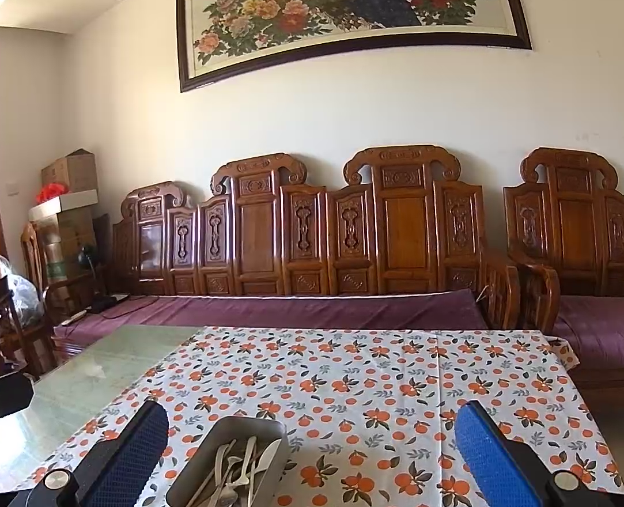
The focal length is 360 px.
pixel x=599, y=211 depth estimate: 4.0ft
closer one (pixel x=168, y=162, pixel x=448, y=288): pixel x=448, y=288
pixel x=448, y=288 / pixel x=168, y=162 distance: 5.4ft
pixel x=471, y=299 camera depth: 4.3ft
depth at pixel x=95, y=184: 6.9ft
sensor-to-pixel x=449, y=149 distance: 4.9ft
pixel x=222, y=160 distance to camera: 6.0ft
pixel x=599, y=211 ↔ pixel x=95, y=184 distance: 9.6ft
